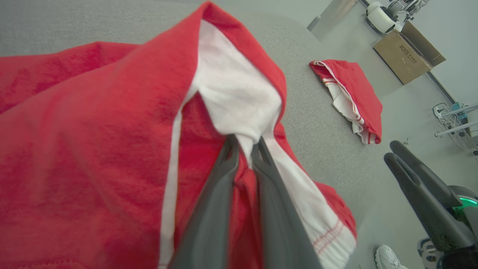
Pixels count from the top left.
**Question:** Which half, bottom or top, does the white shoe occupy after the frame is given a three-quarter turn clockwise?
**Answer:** top

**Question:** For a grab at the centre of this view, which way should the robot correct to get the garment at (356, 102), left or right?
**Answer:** right

